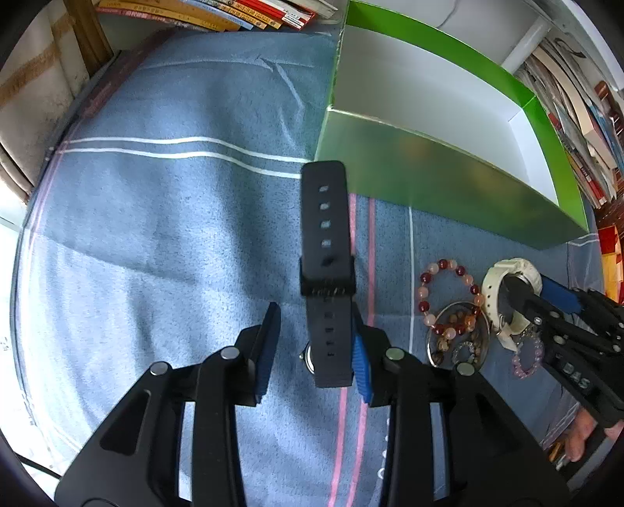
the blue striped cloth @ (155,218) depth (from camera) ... 14.4 centimetres
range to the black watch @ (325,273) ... 8.3 centimetres
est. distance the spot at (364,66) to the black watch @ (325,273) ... 24.1 centimetres
